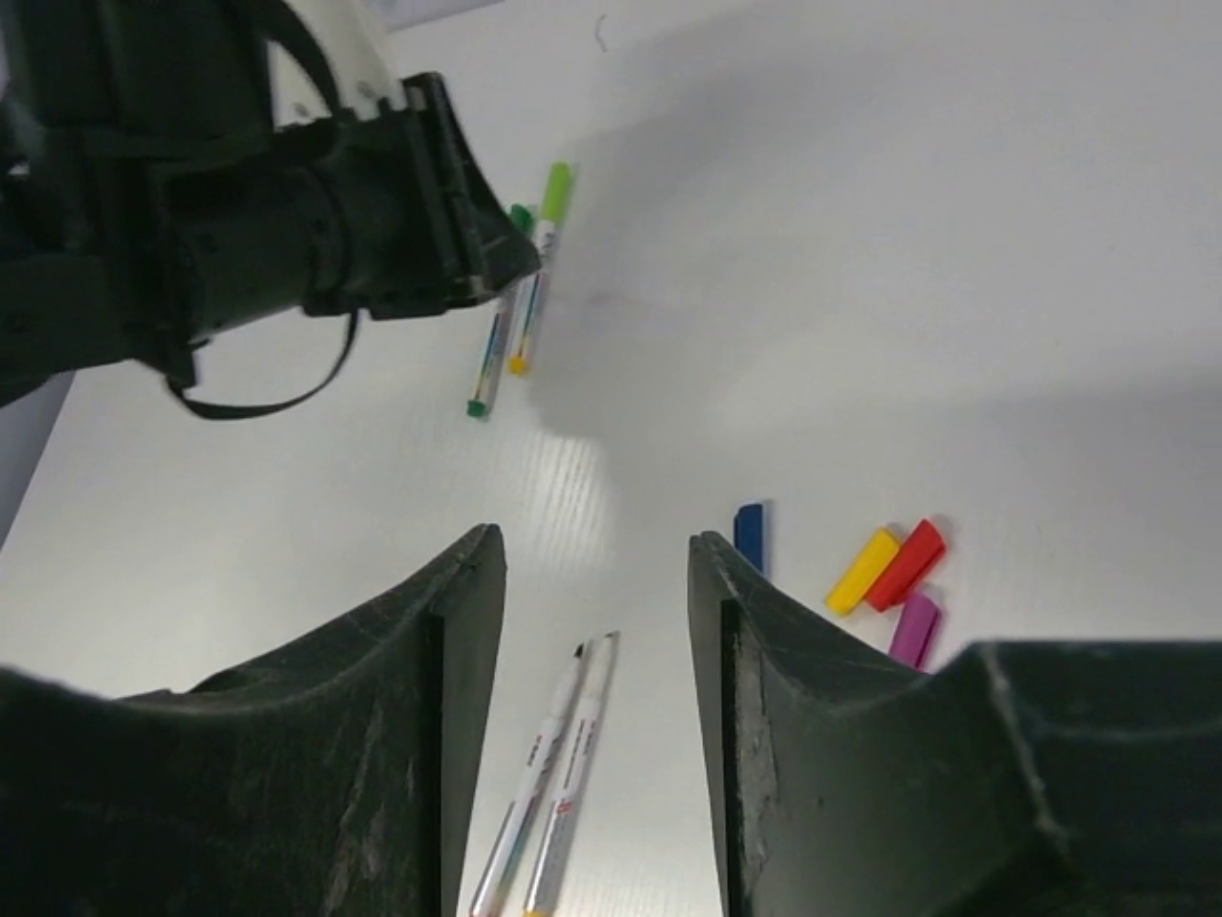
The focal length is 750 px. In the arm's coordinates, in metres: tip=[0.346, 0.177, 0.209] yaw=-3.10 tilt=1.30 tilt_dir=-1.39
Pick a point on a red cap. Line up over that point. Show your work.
Red cap: at (923, 549)
Going straight down, the gripper lands at: (829, 654)
Error right in the picture ≈ 0.044 m
Error up in the picture ≈ 0.038 m
Picture right, in the arm's axes = (cos(yaw), sin(yaw)) = (cos(-3.10), sin(-3.10)) = (-0.999, -0.042)
Picture up, in the arm's axes = (-sin(yaw), cos(yaw)) = (0.042, -0.999)
Move = error right * picture right + error up * picture up = 0.044 * (-0.999, -0.042) + 0.038 * (0.042, -0.999) = (-0.042, -0.040) m
Target = tip + move = (0.346, 0.177) + (-0.042, -0.040) = (0.304, 0.137) m
Length of the move = sqrt((-0.042)^2 + (-0.040)^2) = 0.058 m
Lined up before moving (within 0.02 m)? 0.058 >= 0.02, so no
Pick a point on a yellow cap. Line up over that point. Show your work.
Yellow cap: at (881, 549)
Going straight down, the gripper lands at: (829, 654)
Error right in the picture ≈ 0.028 m
Error up in the picture ≈ 0.040 m
Picture right, in the arm's axes = (cos(yaw), sin(yaw)) = (cos(-3.10), sin(-3.10)) = (-0.999, -0.042)
Picture up, in the arm's axes = (-sin(yaw), cos(yaw)) = (0.042, -0.999)
Move = error right * picture right + error up * picture up = 0.028 * (-0.999, -0.042) + 0.040 * (0.042, -0.999) = (-0.026, -0.041) m
Target = tip + move = (0.346, 0.177) + (-0.026, -0.041) = (0.320, 0.136) m
Length of the move = sqrt((-0.026)^2 + (-0.041)^2) = 0.049 m
Lined up before moving (within 0.02 m)? 0.049 >= 0.02, so no
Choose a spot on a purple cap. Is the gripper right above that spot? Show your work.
Purple cap: at (919, 621)
Going straight down, the gripper lands at: (829, 654)
Error right in the picture ≈ 0.038 m
Error up in the picture ≈ 0.009 m
Picture right, in the arm's axes = (cos(yaw), sin(yaw)) = (cos(-3.10), sin(-3.10)) = (-0.999, -0.042)
Picture up, in the arm's axes = (-sin(yaw), cos(yaw)) = (0.042, -0.999)
Move = error right * picture right + error up * picture up = 0.038 * (-0.999, -0.042) + 0.009 * (0.042, -0.999) = (-0.038, -0.011) m
Target = tip + move = (0.346, 0.177) + (-0.038, -0.011) = (0.308, 0.166) m
Length of the move = sqrt((-0.038)^2 + (-0.011)^2) = 0.040 m
Lined up (within 0.02 m)? 0.040 >= 0.02, so no
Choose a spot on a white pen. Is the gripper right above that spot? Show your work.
White pen: at (493, 883)
Going straight down, the gripper lands at: (829, 654)
Error right in the picture ≈ -0.158 m
Error up in the picture ≈ -0.095 m
Picture right, in the arm's axes = (cos(yaw), sin(yaw)) = (cos(-3.10), sin(-3.10)) = (-0.999, -0.042)
Picture up, in the arm's axes = (-sin(yaw), cos(yaw)) = (0.042, -0.999)
Move = error right * picture right + error up * picture up = -0.158 * (-0.999, -0.042) + (-0.095) * (0.042, -0.999) = (0.154, 0.102) m
Target = tip + move = (0.346, 0.177) + (0.154, 0.102) = (0.500, 0.279) m
Length of the move = sqrt(0.154^2 + 0.102^2) = 0.185 m
Lined up (within 0.02 m)? 0.185 >= 0.02, so no
